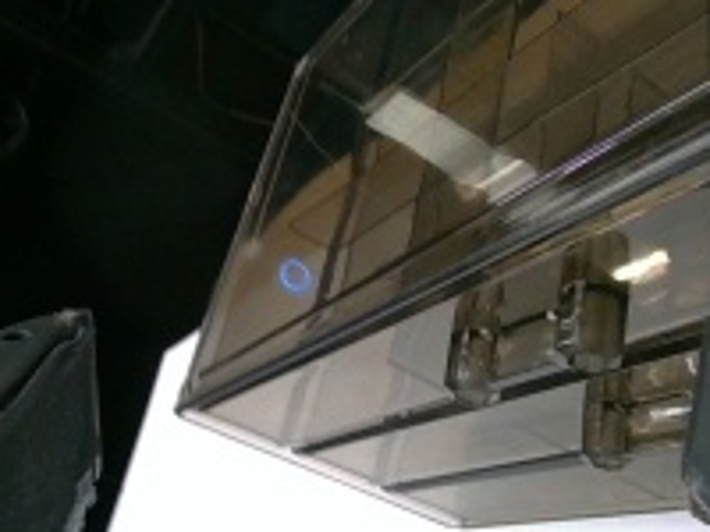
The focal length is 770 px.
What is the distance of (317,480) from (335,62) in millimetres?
190

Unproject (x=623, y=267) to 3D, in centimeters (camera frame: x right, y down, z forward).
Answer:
(3.8, 0.0, 11.1)

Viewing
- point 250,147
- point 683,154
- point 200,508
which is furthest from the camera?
point 250,147

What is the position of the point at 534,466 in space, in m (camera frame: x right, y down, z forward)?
(0.042, 0.048, 0.184)

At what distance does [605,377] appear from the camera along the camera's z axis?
13.9 centimetres

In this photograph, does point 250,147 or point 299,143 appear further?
point 250,147

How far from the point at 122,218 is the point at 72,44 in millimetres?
297

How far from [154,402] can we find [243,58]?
33.07 inches

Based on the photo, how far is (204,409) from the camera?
0.200 metres

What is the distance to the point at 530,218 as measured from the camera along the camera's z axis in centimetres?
10.9

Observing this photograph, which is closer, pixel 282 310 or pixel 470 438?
pixel 470 438

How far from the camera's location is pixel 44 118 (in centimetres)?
129.8

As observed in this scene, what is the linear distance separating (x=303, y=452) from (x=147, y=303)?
3.717 ft

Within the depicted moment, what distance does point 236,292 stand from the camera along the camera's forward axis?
22.0 centimetres

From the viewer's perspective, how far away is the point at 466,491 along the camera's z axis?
21.5cm

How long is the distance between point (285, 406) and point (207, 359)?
3.2 cm

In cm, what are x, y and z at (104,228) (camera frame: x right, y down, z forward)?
(-42.8, -6.3, 130.1)

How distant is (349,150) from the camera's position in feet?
0.825

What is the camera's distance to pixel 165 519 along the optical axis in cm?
49.4

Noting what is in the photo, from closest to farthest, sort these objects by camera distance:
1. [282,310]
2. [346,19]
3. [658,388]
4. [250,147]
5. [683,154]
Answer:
1. [683,154]
2. [658,388]
3. [282,310]
4. [346,19]
5. [250,147]

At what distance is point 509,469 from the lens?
0.192 m

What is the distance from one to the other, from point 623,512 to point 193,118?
1242 millimetres

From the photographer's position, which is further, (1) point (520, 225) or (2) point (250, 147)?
(2) point (250, 147)
